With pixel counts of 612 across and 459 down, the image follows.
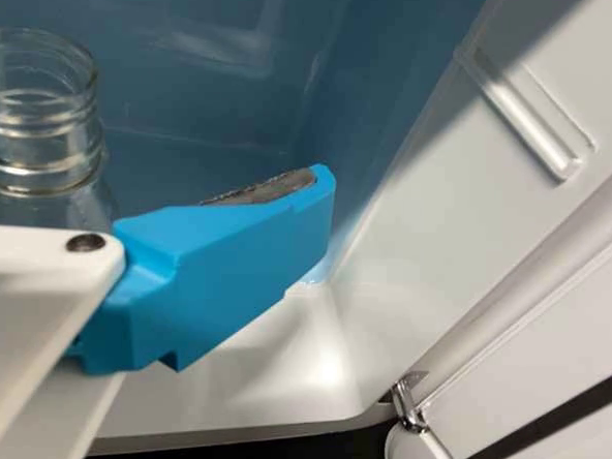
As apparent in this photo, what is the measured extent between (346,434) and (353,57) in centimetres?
21.9

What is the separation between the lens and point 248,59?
0.30 meters

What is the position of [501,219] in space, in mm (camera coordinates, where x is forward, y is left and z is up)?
(152, -65, 3)

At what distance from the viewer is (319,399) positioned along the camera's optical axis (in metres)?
0.23

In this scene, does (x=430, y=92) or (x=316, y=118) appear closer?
(x=430, y=92)

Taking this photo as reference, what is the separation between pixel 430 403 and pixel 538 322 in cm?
7.1

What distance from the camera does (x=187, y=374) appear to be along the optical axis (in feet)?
0.72

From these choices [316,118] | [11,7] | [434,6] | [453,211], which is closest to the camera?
[453,211]

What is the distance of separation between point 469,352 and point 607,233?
7.2cm

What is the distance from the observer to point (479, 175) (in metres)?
0.16

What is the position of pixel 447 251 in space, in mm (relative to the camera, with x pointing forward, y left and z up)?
(177, -55, -9)

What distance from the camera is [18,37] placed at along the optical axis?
12.4 cm

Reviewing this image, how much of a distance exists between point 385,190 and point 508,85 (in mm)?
79

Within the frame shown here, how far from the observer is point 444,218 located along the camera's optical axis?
0.18 metres

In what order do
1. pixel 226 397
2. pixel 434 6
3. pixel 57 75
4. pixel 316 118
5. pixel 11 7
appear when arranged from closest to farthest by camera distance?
1. pixel 57 75
2. pixel 434 6
3. pixel 226 397
4. pixel 11 7
5. pixel 316 118

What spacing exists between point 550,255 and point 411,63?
0.11 m

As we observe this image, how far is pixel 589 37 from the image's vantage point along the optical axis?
12.7 cm

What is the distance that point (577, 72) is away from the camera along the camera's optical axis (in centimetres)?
13.0

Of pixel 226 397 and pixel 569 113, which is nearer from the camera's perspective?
pixel 569 113

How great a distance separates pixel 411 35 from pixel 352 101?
6.0 cm

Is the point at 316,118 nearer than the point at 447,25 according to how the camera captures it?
No

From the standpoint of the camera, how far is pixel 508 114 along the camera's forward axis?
150 millimetres

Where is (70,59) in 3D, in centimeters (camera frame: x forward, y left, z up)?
(12.5, 6.5, 4.7)
